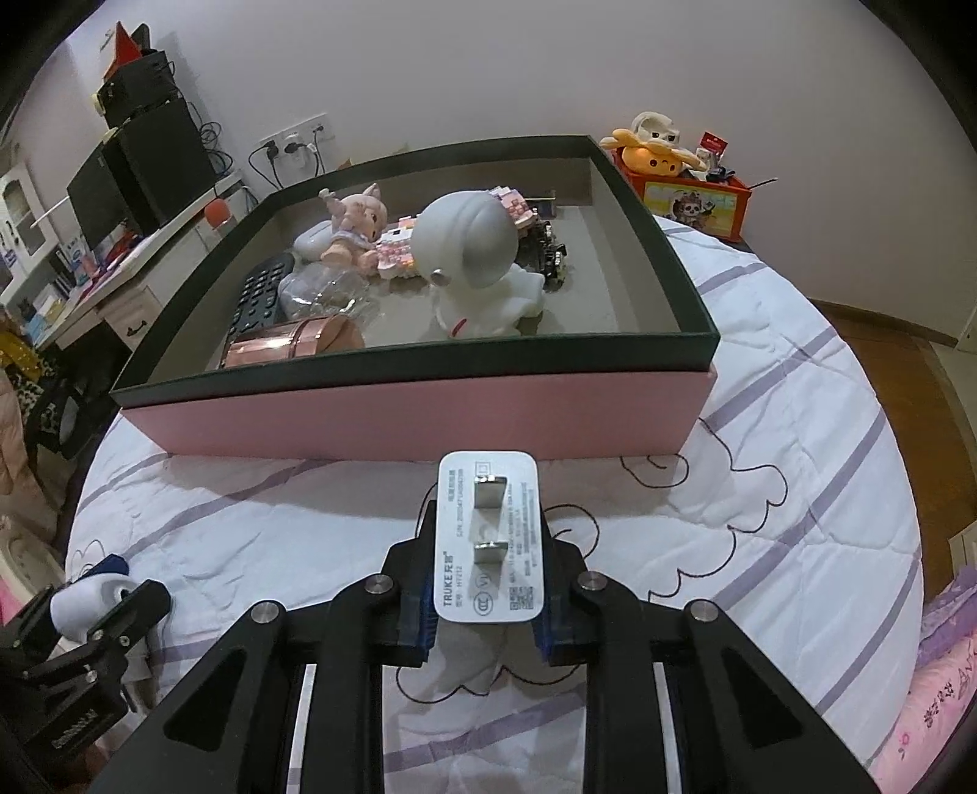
1. open gripper how much for the white rectangular charger block?
2.3 cm
2. What depth would a depth sensor at the camera report for the box at (612, 373)?
A) 16.8 cm
B) 9.9 cm
B
